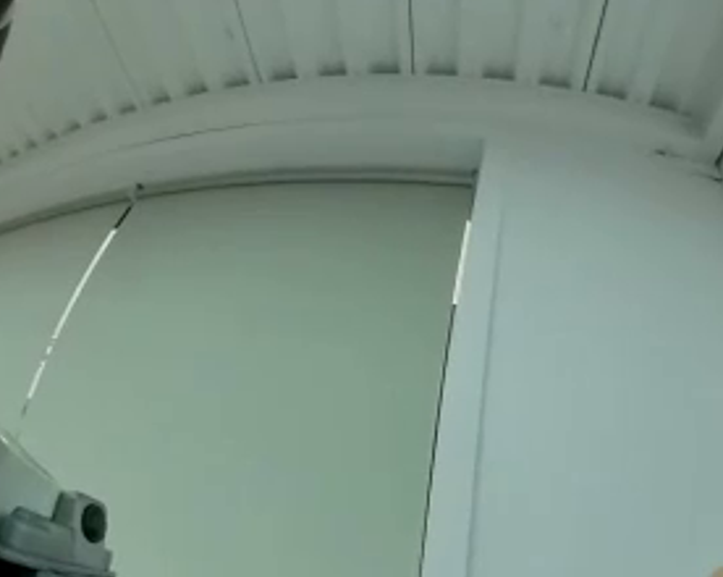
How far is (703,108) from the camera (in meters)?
1.315

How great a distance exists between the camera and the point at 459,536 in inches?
27.47

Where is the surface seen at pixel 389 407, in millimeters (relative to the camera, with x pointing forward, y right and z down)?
(1177, 70, 347)

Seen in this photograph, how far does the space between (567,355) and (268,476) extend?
91.6cm

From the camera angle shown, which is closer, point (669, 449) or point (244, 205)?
point (669, 449)

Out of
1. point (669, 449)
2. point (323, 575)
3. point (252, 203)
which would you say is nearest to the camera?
point (669, 449)

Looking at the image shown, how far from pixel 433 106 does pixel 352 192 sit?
0.494 m

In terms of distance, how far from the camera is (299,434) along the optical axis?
1.196 meters

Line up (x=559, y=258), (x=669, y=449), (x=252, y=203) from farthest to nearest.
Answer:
1. (x=252, y=203)
2. (x=559, y=258)
3. (x=669, y=449)

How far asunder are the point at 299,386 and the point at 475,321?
1.974ft

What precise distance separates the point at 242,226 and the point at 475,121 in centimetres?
105.7

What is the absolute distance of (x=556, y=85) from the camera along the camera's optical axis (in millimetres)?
1620

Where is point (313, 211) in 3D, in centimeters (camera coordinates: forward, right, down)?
(184.7, -20.8, -32.6)

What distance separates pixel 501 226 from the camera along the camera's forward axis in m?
1.259

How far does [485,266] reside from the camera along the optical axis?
3.785 feet

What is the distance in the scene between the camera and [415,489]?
99.8cm

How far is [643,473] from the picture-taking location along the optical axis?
662 mm

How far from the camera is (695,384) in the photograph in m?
0.759

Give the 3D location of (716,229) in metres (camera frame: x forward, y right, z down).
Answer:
(1.098, 1.205, -0.314)

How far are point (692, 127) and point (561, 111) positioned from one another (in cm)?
59.5

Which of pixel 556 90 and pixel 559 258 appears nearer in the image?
pixel 559 258

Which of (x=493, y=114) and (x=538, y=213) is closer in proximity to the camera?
(x=538, y=213)

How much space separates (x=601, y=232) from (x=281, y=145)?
4.625 feet
